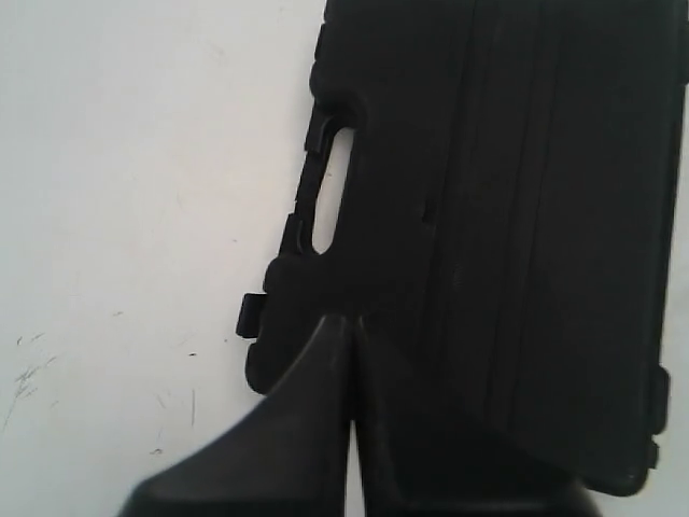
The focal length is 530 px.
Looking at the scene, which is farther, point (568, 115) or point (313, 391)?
point (568, 115)

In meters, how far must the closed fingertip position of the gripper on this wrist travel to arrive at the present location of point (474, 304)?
0.173

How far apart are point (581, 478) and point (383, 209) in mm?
166

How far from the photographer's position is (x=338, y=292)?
30.6 centimetres

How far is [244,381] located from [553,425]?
209 millimetres

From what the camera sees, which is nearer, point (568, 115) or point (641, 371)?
point (641, 371)

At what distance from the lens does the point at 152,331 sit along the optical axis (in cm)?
40.9

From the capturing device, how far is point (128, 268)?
427 mm

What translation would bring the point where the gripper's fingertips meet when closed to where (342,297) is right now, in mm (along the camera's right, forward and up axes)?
(-2, 185, -2)

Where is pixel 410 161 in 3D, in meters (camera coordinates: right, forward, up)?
(0.039, 0.309, 0.044)

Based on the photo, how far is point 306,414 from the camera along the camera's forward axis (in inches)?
2.98

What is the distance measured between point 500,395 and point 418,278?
2.84 inches

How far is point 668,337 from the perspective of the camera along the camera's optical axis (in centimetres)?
30.0

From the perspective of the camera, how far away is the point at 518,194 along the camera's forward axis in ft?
0.937

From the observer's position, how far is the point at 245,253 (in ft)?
1.299

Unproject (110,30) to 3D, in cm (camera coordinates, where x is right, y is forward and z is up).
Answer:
(-21.1, 48.6, 18.6)

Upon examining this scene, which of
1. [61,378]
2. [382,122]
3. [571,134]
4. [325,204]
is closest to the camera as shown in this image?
[571,134]

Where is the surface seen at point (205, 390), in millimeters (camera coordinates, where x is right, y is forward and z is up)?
(-100, 385, -112)

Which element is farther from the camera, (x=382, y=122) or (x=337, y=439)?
(x=382, y=122)

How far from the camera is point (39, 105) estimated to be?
19.46 inches

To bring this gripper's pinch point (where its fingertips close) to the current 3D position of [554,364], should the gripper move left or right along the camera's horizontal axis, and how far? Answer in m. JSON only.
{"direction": "right", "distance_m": 0.102}

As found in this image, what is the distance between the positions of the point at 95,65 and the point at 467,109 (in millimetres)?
354

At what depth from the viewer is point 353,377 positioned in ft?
0.334

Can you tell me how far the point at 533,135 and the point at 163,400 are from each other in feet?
1.027

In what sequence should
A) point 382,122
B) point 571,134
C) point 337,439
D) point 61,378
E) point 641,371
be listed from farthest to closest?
point 61,378 → point 382,122 → point 571,134 → point 641,371 → point 337,439

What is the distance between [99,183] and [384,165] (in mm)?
270

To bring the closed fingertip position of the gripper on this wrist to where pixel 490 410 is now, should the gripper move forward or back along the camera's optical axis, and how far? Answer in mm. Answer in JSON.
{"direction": "forward", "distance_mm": 146}
